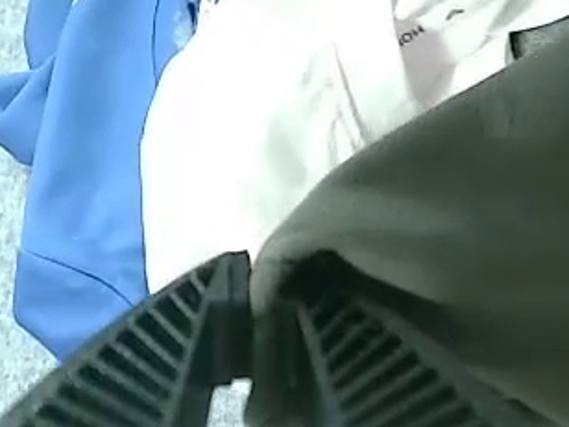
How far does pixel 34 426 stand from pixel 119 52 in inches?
7.54

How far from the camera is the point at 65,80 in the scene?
27.3 cm

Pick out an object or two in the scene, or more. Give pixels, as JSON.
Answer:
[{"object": "white shirt", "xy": [272, 78]}]

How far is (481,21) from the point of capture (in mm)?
211

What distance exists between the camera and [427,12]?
0.214m

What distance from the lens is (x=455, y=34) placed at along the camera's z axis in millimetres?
213

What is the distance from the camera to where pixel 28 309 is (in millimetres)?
285

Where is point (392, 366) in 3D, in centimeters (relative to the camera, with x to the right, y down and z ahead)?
(1.3, 1.8, 10.5)

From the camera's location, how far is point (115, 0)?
26.8 cm

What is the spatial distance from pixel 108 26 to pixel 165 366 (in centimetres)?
18.8

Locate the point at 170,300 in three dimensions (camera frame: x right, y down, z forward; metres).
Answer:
(-0.016, 0.012, 0.118)

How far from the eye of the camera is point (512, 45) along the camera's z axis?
214 millimetres

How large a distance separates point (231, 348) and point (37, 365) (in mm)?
211

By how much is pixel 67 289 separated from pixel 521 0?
6.48 inches

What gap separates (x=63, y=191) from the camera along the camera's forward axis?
27.4 cm
